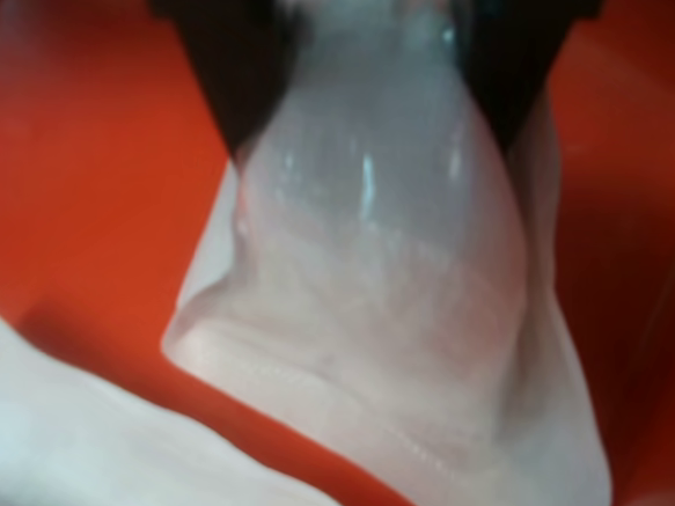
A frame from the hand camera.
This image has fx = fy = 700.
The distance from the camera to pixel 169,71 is 12.3 centimetres.
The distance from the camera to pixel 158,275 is 10.3 centimetres.
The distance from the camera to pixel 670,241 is 10.7 centimetres.
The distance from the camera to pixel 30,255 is 10.5 centimetres.
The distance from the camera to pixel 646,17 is 13.1 centimetres.
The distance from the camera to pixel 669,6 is 13.2 centimetres.
